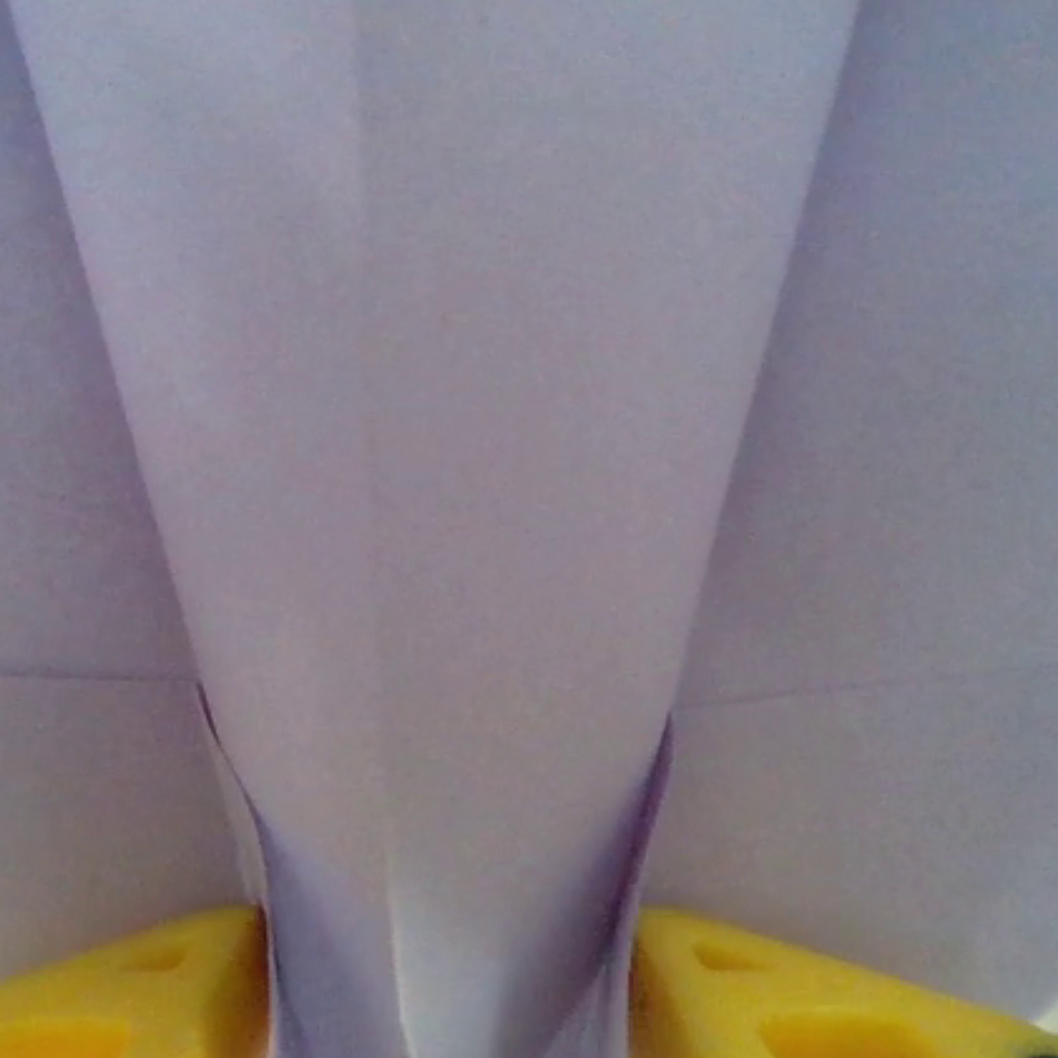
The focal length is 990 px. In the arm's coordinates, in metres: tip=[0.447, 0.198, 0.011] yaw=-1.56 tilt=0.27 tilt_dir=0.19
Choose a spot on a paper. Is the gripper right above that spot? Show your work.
Paper: pixel (463, 473)
Going straight down, the gripper lands at: (444, 957)
Gap right in the image ≈ 0.001 m
Gap up in the image ≈ 0.046 m
Image right, in the arm's axes = (cos(yaw), sin(yaw)) = (cos(-1.56), sin(-1.56)) = (0.011, -1.000)
Image up, in the arm's axes = (-sin(yaw), cos(yaw)) = (1.000, 0.011)
Move = gap right · image right + gap up · image up = 0.001 · (0.011, -1.000) + 0.046 · (1.000, 0.011) = (0.046, 0.000) m
Target = tip + move = (0.447, 0.198) + (0.046, 0.000) = (0.493, 0.198) m
Length of the move = √(0.046² + 0.000²) = 0.046 m
Lined up (within 0.02 m)? 0.046 ≥ 0.02, so no
